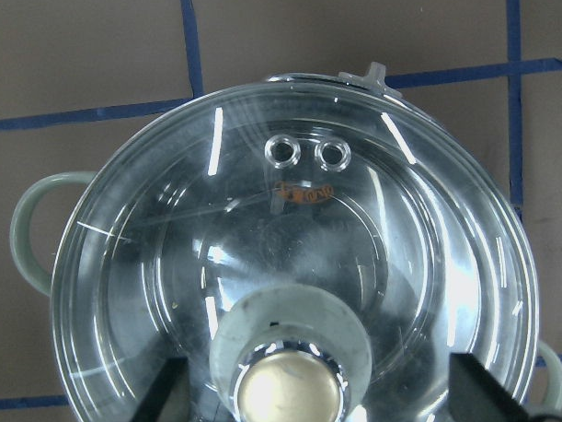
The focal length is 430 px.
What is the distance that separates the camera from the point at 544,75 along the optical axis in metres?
0.316

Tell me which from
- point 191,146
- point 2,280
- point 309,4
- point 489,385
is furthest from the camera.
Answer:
point 2,280

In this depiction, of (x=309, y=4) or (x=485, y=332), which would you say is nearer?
(x=485, y=332)

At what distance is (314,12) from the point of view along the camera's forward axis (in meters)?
0.317

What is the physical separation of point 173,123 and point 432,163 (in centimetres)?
12.6

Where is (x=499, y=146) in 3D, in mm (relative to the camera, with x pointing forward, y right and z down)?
(325, 167, -49)

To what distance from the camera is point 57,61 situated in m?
0.330

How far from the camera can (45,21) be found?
1.070ft

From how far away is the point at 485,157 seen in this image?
1.072 ft

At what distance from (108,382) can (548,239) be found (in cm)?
32.9

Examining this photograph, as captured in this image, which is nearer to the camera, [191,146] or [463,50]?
[191,146]

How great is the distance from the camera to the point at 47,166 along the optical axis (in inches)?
13.49

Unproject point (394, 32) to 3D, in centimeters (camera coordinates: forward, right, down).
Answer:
(31.6, 8.4, -13.2)

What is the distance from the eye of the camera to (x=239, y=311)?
179 millimetres

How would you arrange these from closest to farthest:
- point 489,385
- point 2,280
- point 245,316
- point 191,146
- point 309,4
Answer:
point 489,385
point 245,316
point 191,146
point 309,4
point 2,280

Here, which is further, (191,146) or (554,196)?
(554,196)

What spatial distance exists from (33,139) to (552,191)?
0.409m

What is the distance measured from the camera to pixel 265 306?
17.6 centimetres

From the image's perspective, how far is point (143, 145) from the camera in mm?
205

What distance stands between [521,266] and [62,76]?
339 mm

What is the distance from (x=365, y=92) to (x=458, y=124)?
15.6cm

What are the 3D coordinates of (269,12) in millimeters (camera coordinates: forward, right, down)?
(318, -8, -148)

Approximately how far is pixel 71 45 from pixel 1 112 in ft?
0.257
